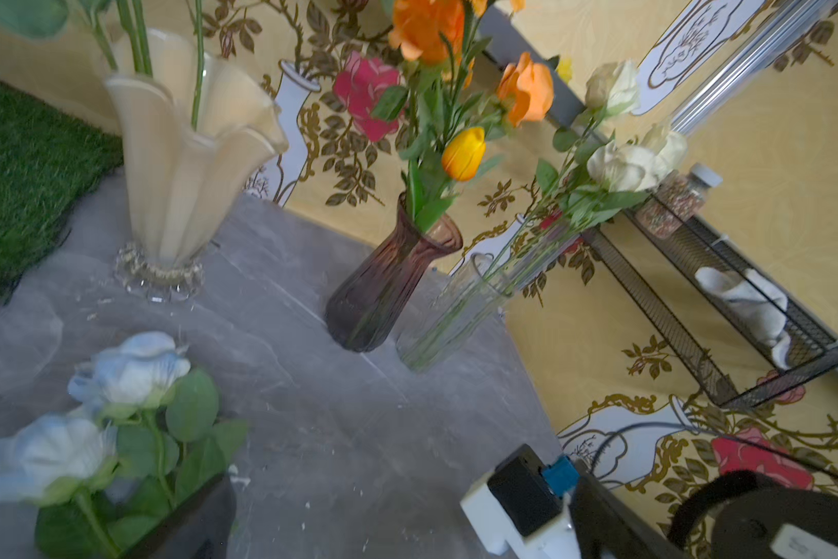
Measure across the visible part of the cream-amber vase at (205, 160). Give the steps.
True size ≈ 12.9 cm
Opposite edges: (124, 167), (278, 154)
Size in pixels = √((278 - 124)² + (167 - 154)²) = 155 px
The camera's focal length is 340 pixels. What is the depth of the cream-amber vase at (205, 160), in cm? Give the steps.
Depth = focal length · true size / size in pixels = 340 · 12.9 / 155 = 28.3 cm
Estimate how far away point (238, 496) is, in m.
0.322
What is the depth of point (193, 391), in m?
0.321
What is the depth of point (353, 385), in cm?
47.5
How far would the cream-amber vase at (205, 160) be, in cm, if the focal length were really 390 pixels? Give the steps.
Depth = focal length · true size / size in pixels = 390 · 12.9 / 155 = 32.5 cm
